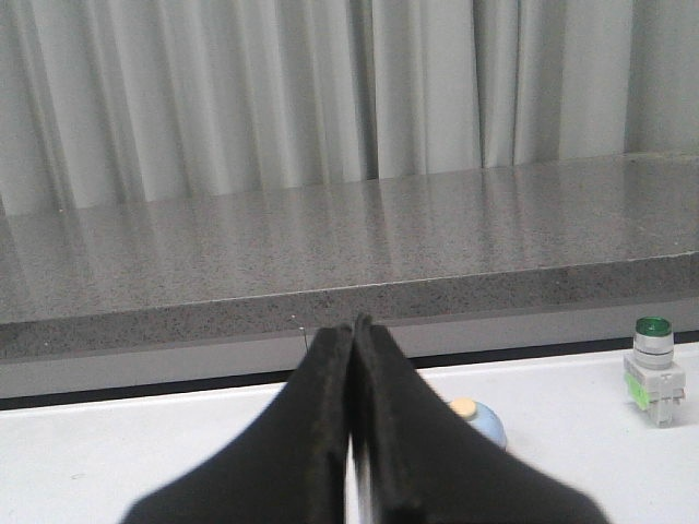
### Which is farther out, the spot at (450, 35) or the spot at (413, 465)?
The spot at (450, 35)

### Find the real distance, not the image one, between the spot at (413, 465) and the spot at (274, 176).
~42.7 inches

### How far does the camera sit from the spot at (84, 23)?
~42.1 inches

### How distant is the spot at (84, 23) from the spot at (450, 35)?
~28.3 inches

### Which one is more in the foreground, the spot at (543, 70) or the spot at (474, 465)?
The spot at (474, 465)

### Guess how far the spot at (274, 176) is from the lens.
~44.3 inches

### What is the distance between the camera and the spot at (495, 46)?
~40.9 inches

